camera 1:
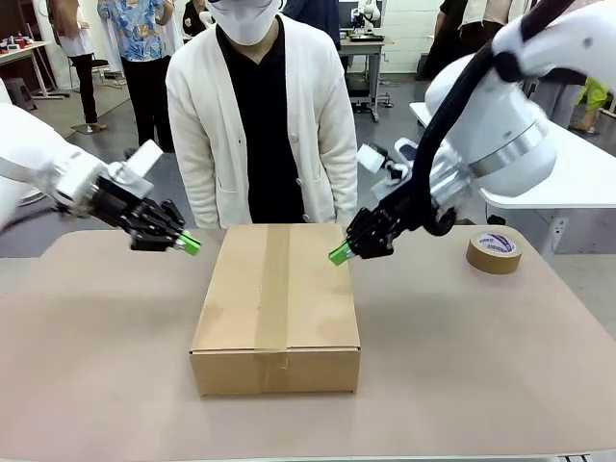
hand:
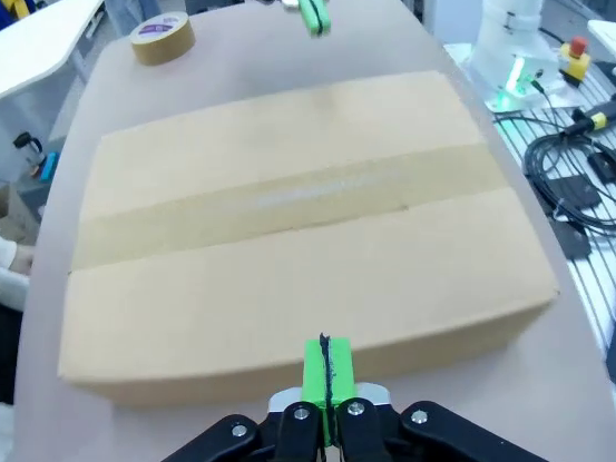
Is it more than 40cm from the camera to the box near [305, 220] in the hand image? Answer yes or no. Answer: no
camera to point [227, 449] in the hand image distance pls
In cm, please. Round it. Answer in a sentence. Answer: Point [227, 449] in the hand image sits about 9cm away.
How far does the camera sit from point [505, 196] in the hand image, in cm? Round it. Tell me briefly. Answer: Close to 28cm.
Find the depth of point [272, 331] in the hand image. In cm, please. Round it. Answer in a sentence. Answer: It's about 24cm away.
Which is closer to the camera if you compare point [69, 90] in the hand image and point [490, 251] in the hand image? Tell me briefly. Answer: Looks like point [490, 251] in the hand image.
